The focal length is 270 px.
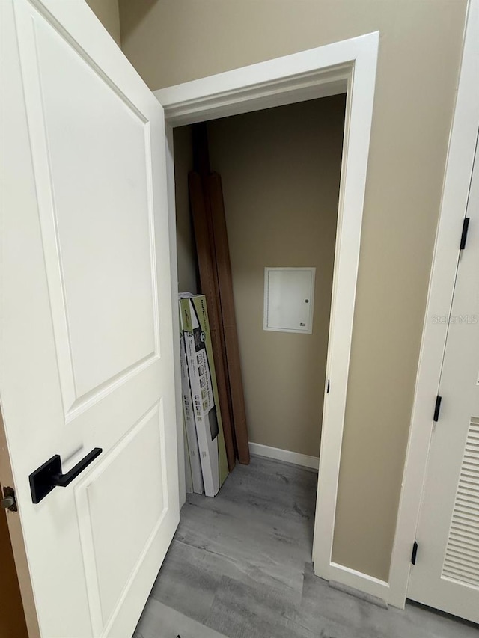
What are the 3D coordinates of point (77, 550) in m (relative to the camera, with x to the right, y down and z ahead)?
(-0.44, 0.63, 0.72)

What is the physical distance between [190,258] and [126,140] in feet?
3.12

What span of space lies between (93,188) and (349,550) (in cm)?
170

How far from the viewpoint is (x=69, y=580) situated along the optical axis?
2.27 ft

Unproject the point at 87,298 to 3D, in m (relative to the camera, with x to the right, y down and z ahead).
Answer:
(-0.41, -0.06, 0.71)

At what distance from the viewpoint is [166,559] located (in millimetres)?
1328

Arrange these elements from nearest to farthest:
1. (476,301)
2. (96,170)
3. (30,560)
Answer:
(30,560) < (96,170) < (476,301)

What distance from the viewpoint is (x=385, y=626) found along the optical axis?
1070 mm

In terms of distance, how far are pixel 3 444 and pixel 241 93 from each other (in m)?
1.27

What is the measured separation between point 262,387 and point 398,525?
1.09 metres

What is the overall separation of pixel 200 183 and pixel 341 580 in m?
2.23

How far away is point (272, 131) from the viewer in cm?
167

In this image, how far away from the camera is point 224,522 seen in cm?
152

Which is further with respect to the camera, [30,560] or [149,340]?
[149,340]

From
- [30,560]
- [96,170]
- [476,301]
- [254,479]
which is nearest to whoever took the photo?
[30,560]

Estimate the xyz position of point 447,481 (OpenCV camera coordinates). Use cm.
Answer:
(78, 61, 100)

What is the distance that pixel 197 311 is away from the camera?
1.62 metres

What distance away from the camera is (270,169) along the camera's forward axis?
172cm

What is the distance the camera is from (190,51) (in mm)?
1007

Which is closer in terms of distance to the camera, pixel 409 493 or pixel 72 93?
pixel 72 93

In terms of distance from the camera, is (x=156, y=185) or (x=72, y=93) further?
(x=156, y=185)

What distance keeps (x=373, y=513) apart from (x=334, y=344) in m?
0.74

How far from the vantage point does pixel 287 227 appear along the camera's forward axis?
5.72ft
